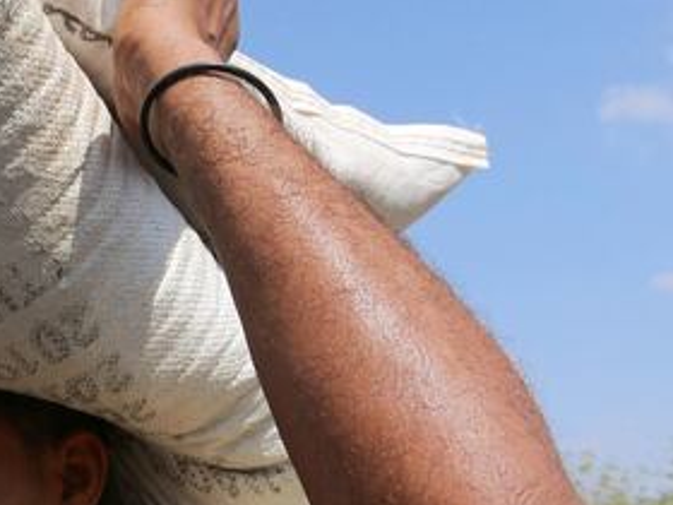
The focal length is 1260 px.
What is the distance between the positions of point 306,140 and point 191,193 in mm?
731

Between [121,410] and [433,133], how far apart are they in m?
0.75

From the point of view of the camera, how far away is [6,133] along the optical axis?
4.20 feet

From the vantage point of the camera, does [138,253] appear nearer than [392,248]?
No

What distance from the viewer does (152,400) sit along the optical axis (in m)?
1.53

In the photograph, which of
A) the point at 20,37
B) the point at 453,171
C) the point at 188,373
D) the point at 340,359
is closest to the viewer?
the point at 340,359

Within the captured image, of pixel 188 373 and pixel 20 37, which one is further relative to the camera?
pixel 188 373

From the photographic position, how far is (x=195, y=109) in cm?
112

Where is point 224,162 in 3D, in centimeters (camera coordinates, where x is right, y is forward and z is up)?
(-9, 106, 8)

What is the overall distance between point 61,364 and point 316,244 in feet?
1.90

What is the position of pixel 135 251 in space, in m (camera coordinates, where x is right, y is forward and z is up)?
(-0.23, 1.42, 0.00)

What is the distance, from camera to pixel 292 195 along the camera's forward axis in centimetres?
103

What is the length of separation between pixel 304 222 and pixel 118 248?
0.45 metres

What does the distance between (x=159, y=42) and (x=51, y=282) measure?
0.32 meters

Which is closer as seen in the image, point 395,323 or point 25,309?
point 395,323

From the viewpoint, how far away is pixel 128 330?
1451mm

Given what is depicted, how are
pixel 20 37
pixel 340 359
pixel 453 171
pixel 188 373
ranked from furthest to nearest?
pixel 453 171
pixel 188 373
pixel 20 37
pixel 340 359

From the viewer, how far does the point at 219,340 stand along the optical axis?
1513mm

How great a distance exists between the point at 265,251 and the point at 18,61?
0.44 m

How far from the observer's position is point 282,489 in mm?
1715

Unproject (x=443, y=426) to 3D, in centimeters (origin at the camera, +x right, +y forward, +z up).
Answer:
(7, 91, -12)

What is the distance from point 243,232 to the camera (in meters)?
1.01

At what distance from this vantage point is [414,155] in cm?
199
